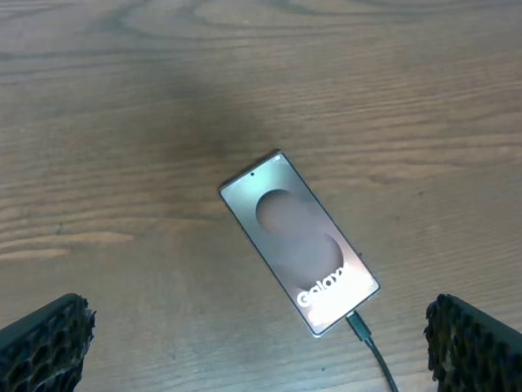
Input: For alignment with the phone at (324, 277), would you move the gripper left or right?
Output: right
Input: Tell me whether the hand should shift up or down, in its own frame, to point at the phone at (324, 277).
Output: down
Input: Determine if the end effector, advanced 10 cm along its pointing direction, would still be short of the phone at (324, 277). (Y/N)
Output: Y
